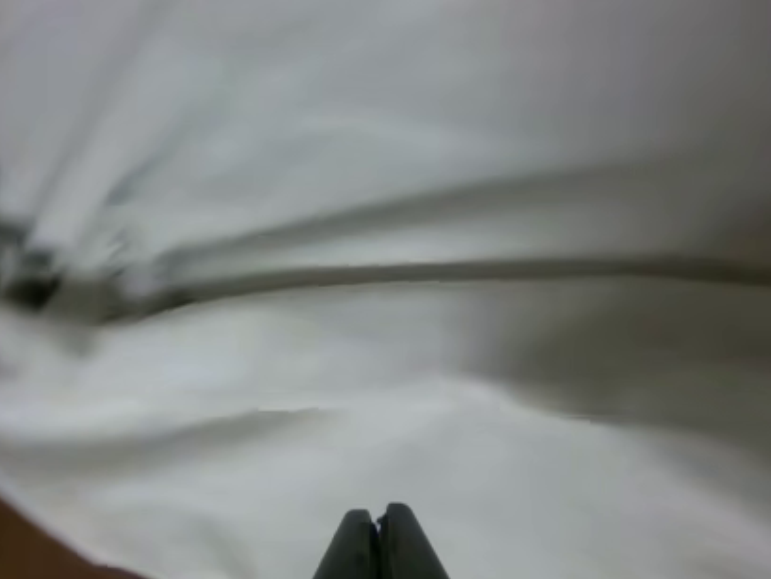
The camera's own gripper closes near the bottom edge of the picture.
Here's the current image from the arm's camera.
Operator: For alignment with the white fabric seen at (673, 449), how should the TCP move across and up or down in its own frame? Use a full sentence.
Robot: To center the white fabric seen at (673, 449) on the tool axis, the gripper moves 2.3in right and 0.0in up.
Operator: The white fabric seen at (673, 449) — how far ahead of the fingertips along the approach axis? Use a full sentence.
Robot: The forward offset of the white fabric seen at (673, 449) from the gripper's fingertips along the tool axis is 1.1in.
